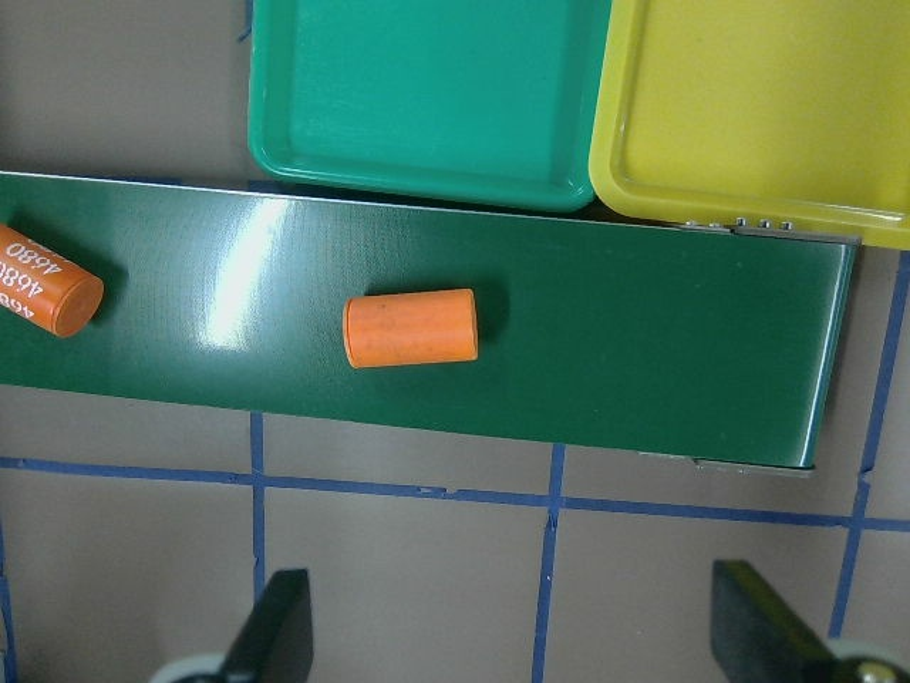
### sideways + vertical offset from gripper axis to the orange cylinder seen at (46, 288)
275 millimeters left; 63 millimeters up.

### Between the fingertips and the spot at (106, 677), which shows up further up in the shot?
The fingertips.

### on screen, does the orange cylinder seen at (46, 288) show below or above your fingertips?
Above.

